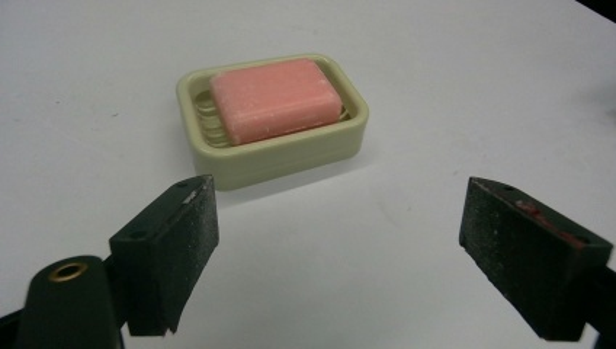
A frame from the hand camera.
[request] Q: distance between the dish at pixel (284,156) and the soap at pixel (276,99)? I need it in centimetres.
[reply] approx. 3.6 cm
[request] Which is nearer to the camera, would you say: the spot at pixel (41,297) or the soap at pixel (276,99)?
[reply] the spot at pixel (41,297)
[request] What's the camera's distance to the dish at pixel (284,156)? I need it in centimetres.
[reply] approx. 20.3 cm
[request] is the camera less than 60 cm away from the spot at pixel (542,96)
[reply] yes
[request] Which one is closer up, the spot at pixel (406,121) or the spot at pixel (551,85)?
[reply] the spot at pixel (406,121)
[request] Is the spot at pixel (416,35) located more distant from the camera compared to the spot at pixel (193,32)?
[reply] yes
[request] I need the actual distance from the spot at pixel (551,85) to the spot at pixel (41,297), not the on-screen one. I need it in centimetres.
[reply] approx. 42.5 cm
[request] The spot at pixel (297,37) — depth? I need it in centimetres.
[reply] approx. 32.1 cm
